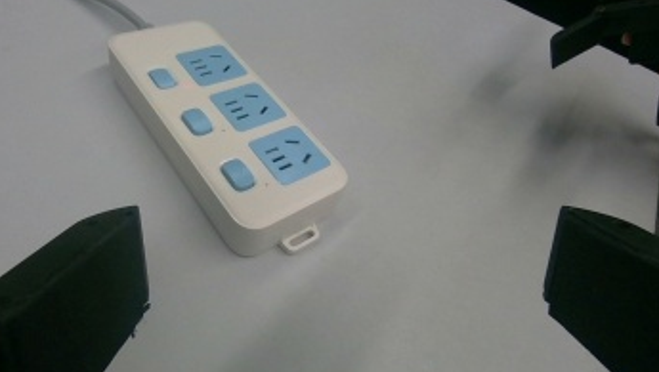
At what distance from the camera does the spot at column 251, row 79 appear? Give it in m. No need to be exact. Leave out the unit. 0.26
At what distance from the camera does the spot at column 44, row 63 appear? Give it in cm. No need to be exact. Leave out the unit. 26
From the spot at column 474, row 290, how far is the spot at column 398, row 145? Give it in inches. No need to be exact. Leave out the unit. 4
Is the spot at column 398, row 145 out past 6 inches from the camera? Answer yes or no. Yes.
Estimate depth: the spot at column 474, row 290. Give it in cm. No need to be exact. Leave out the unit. 24
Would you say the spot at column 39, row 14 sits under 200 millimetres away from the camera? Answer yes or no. No.
